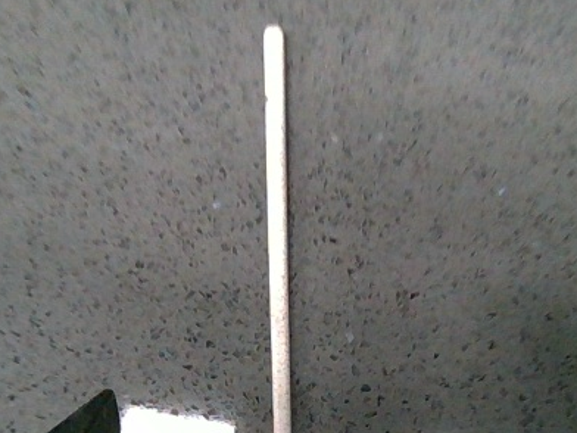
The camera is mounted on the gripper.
> Could you check which is nearer to the camera, the spot at [537, 283] or the spot at [65, 427]?
the spot at [65, 427]
> Find the depth of the spot at [432, 49]. I need it in mm.
214 millimetres
> How far does the camera sit from the spot at [477, 30]? I need it in mm.
214 millimetres
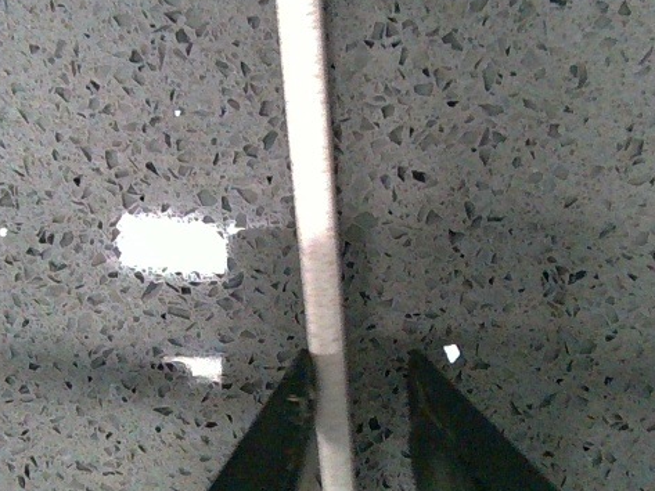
> Find the depth of the spot at [654, 177]. I need it in mm.
94 millimetres
> How far does the camera sit from the spot at [255, 425]? I need it in mm.
77 millimetres
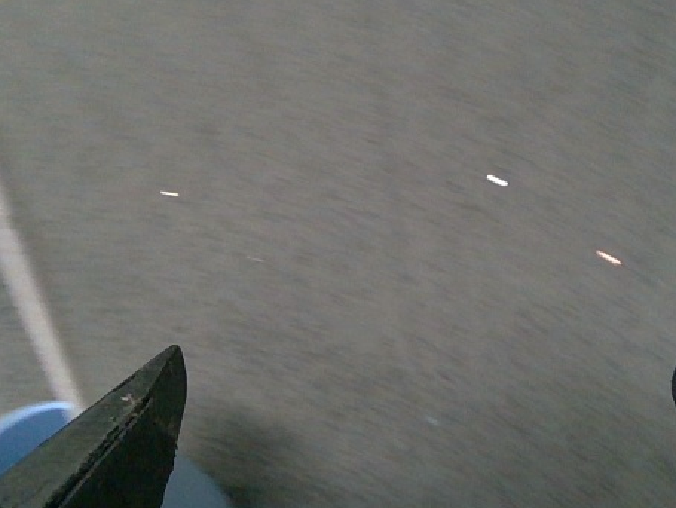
> Find the depth of the spot at [326, 167]. I need it in mm.
378 millimetres
> How far does the camera sit from the spot at [109, 129]? I need it in mm.
454 millimetres
